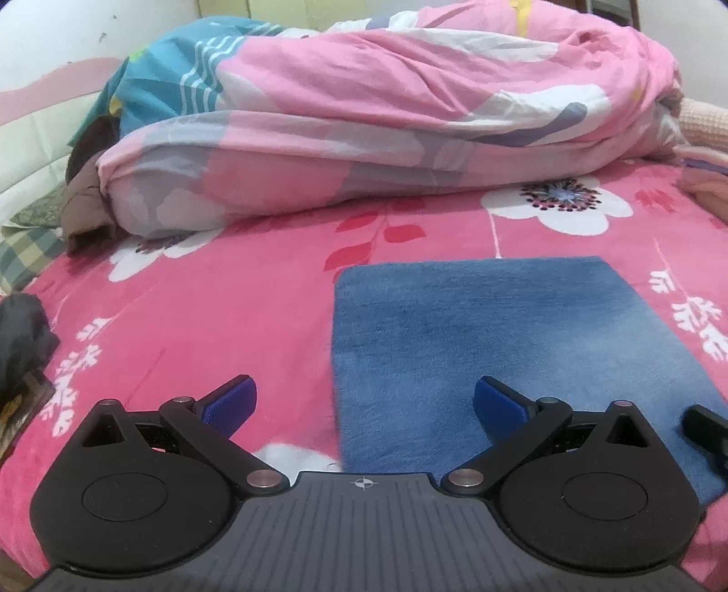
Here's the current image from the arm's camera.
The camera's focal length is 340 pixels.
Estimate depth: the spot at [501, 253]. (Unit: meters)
0.329 m, roughly.
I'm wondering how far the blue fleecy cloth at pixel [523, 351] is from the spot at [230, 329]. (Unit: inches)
Roughly 8.9 in.
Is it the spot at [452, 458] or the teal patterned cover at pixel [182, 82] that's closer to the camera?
The spot at [452, 458] sits closer.
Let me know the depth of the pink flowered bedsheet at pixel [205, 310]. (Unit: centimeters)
It's 30.5 cm away.
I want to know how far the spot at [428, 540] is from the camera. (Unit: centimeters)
Around 4.6 cm.
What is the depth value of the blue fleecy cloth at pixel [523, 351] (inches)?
I'd estimate 6.7 in.
